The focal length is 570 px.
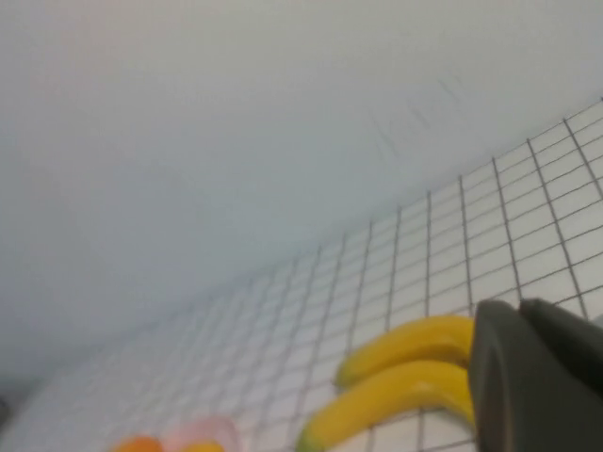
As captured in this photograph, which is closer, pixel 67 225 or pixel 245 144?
pixel 245 144

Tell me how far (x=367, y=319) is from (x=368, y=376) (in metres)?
0.133

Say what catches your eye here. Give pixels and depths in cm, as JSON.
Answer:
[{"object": "bananas", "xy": [404, 349], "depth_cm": 55.3}]

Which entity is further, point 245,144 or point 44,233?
point 44,233

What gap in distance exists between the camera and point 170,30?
782 mm

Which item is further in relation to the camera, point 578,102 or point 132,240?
point 132,240

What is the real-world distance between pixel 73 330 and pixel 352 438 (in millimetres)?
806

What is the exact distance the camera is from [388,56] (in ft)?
2.434

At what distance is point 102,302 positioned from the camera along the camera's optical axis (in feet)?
3.647

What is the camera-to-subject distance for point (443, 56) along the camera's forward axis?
728 mm

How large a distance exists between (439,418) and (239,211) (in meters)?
0.525

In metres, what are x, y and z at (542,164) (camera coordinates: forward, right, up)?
(0.685, 0.288, 0.088)

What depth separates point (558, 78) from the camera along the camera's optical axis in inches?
28.06

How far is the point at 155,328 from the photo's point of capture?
1177 mm

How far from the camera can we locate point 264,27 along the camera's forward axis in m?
0.753

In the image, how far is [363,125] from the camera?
2.630 ft

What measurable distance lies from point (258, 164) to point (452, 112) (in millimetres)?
292

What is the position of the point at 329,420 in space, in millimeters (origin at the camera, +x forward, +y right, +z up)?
(556, 29, -177)
